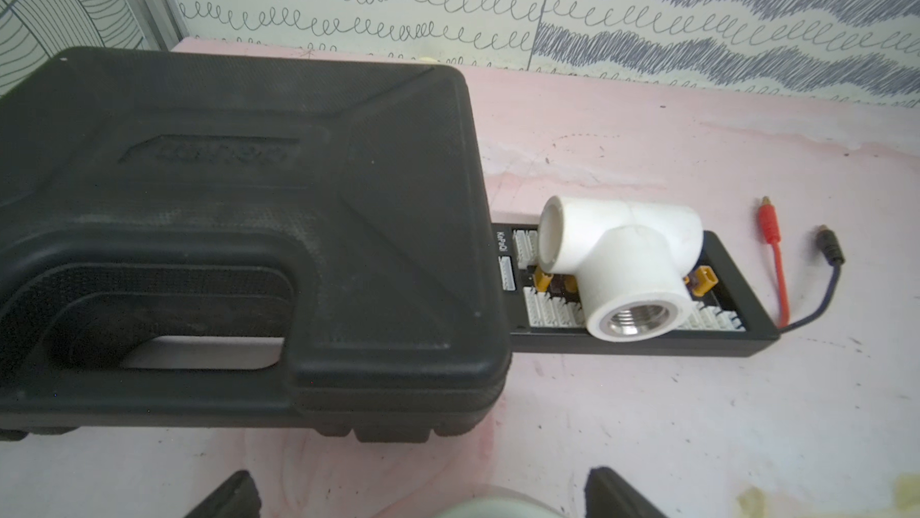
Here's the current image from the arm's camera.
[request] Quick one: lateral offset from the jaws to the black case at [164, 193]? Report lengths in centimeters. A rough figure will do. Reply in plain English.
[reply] Measured left/right from the fingertips, the black case at [164, 193] sits 9 centimeters left.
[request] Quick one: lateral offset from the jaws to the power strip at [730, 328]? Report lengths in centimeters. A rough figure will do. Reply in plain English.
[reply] Measured left/right from the fingertips, the power strip at [730, 328] sits 15 centimeters right.
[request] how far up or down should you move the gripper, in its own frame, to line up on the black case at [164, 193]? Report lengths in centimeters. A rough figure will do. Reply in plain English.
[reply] The gripper's vertical error to the black case at [164, 193], expressed in its own frame, is 6 centimeters up.
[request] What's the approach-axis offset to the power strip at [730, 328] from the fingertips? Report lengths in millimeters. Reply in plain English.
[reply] The remaining forward travel before the fingers are even with the power strip at [730, 328] is 75 millimeters.
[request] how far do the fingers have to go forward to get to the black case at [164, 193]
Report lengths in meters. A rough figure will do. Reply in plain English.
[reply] The approach-axis offset between the TCP and the black case at [164, 193] is 0.07 meters.
